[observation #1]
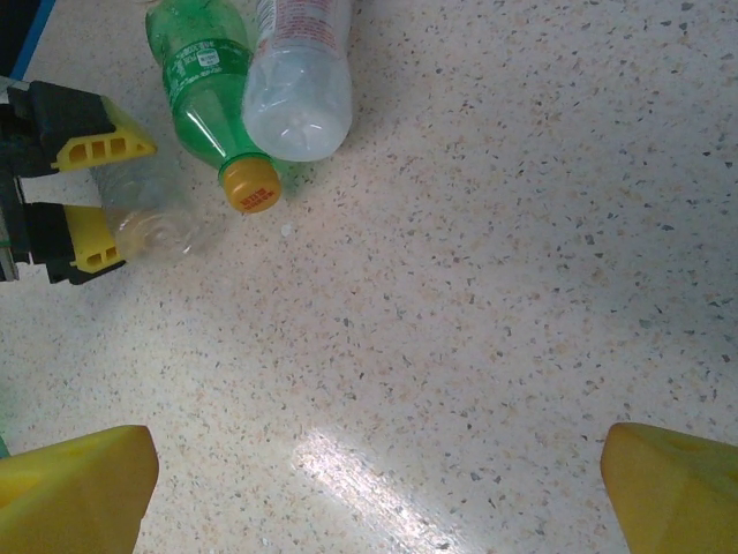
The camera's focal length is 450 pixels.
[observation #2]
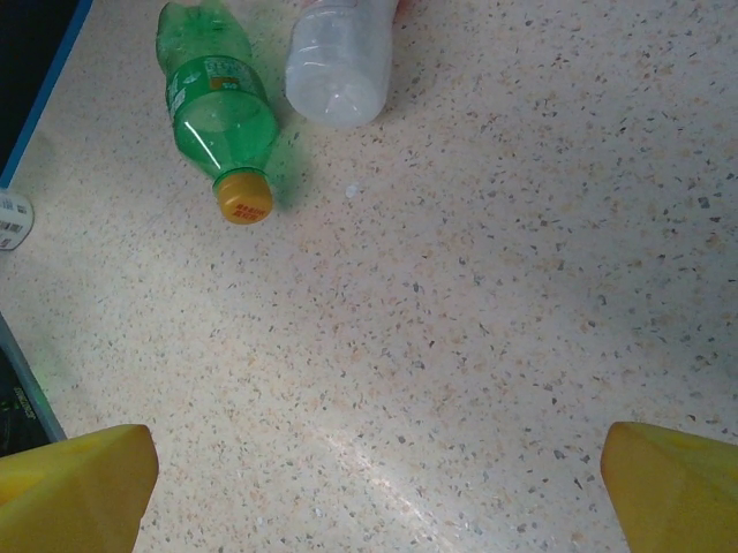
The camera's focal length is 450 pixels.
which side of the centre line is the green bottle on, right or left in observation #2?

Left.

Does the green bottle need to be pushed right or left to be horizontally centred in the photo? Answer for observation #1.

Right.

